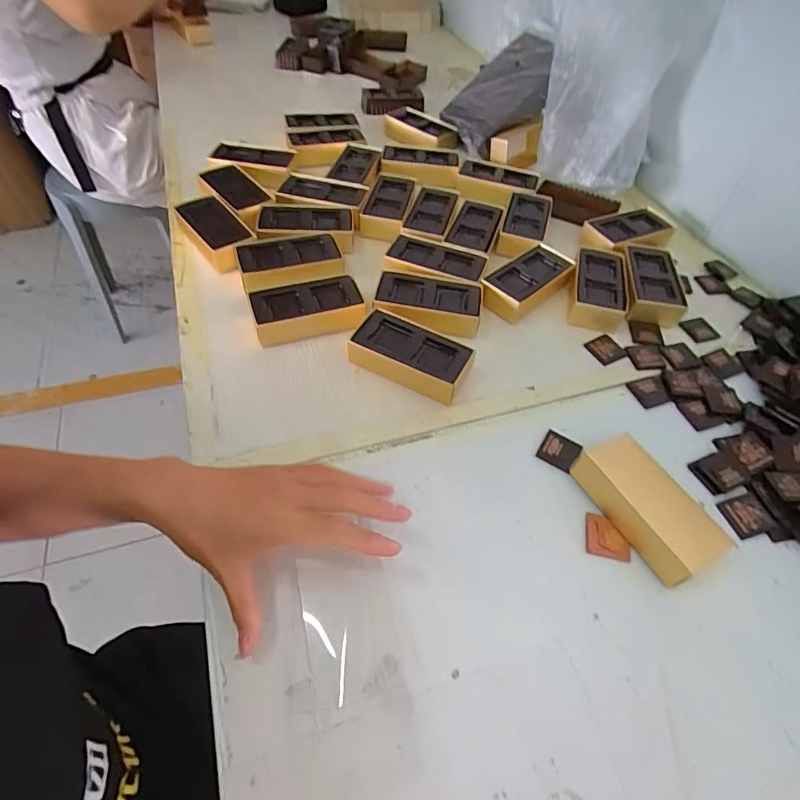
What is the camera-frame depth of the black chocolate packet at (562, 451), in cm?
42.5
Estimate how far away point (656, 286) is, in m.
0.549
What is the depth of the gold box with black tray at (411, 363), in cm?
46.7
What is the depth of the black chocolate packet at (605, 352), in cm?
51.0
